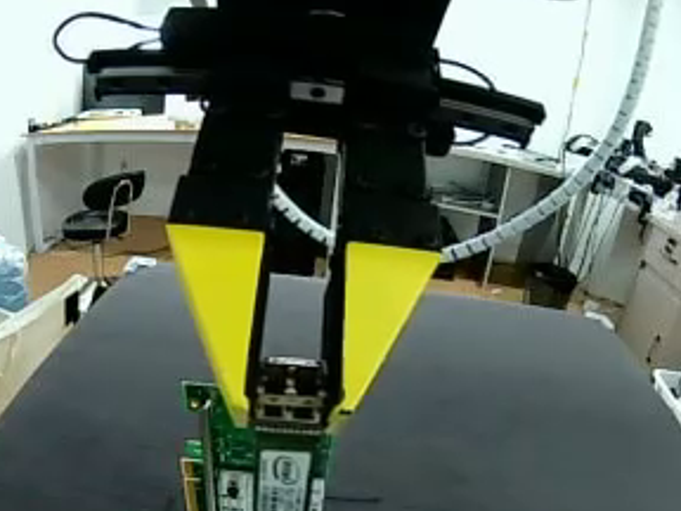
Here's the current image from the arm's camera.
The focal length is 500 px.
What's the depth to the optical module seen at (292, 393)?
99 millimeters

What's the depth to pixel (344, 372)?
103 millimeters

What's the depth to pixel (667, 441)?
417 millimeters

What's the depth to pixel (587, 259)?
2400 millimeters

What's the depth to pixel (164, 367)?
448 millimeters

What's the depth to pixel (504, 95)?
149 millimeters

